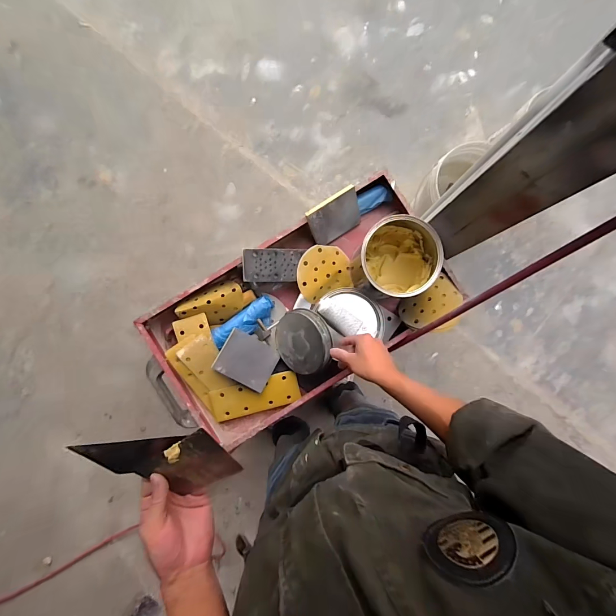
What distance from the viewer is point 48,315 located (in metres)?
1.367

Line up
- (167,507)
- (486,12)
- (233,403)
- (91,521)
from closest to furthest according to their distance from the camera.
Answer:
(167,507), (233,403), (91,521), (486,12)

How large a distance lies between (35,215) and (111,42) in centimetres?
82.8

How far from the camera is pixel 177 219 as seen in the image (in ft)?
4.639

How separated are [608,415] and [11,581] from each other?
8.351 feet

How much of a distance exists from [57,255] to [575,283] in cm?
224.4

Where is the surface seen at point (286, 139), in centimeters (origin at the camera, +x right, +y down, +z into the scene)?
(-9.5, -74.9, 146.0)

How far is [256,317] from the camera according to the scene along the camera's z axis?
2.286 ft

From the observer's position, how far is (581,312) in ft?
4.625

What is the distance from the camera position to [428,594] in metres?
0.207

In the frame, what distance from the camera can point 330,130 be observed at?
4.765 ft

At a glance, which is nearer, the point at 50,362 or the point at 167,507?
the point at 167,507

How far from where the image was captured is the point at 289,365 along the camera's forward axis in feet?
2.243

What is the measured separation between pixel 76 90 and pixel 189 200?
0.685 meters

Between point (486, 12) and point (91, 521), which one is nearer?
point (91, 521)

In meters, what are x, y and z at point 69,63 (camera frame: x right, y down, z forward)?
(-1.034, -1.056, 1.417)

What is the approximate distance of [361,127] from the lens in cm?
144.6

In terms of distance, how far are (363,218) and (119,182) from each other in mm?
1198

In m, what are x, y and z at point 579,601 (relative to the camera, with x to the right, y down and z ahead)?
(0.162, 0.175, 0.182)

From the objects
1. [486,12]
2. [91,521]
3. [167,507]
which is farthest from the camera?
[486,12]

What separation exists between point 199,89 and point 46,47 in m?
0.662

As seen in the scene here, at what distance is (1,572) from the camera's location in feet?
3.997

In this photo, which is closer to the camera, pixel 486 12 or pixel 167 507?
pixel 167 507
